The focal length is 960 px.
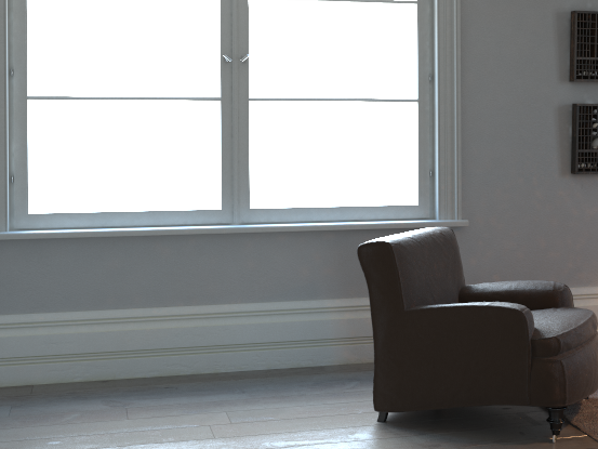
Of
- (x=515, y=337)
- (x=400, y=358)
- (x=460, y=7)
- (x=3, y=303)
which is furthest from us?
(x=460, y=7)

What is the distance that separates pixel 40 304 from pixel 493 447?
96.1 inches

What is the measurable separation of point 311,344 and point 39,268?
4.89 feet

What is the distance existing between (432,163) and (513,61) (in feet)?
2.52

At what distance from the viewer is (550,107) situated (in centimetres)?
554

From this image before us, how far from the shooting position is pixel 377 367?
13.7ft

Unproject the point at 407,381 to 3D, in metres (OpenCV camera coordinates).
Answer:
(0.46, 0.66, 4.12)

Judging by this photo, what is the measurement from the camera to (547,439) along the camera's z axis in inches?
155

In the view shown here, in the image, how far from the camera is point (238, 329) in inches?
205

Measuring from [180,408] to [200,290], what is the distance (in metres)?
0.83

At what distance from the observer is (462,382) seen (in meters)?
4.00

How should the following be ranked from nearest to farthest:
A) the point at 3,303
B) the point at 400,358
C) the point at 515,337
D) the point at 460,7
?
the point at 515,337 → the point at 400,358 → the point at 3,303 → the point at 460,7

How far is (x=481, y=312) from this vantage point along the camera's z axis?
3.94 m

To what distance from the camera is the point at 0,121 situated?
489 cm

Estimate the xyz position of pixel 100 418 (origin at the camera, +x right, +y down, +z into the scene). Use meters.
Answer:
(-0.88, 0.85, 4.38)

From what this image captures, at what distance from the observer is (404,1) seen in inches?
210

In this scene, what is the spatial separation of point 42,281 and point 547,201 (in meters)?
2.86

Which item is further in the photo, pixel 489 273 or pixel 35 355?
pixel 489 273

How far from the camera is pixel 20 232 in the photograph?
16.2 ft

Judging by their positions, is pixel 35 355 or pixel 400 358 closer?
pixel 400 358

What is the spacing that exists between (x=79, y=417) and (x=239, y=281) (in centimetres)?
118

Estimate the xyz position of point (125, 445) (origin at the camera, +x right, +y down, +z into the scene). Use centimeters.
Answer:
(-69, 88, 399)

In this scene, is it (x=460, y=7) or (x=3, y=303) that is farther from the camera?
(x=460, y=7)
